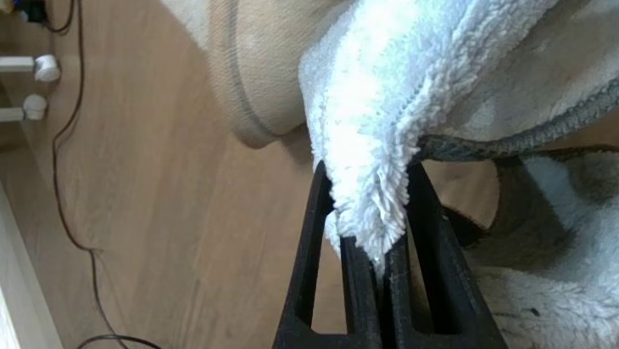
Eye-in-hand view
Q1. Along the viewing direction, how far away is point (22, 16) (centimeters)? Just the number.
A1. 123.6

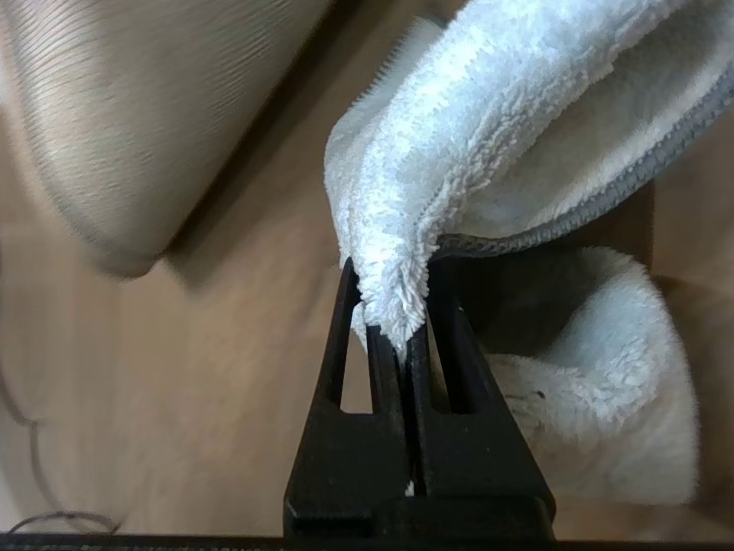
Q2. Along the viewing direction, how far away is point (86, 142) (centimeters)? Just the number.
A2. 26.3

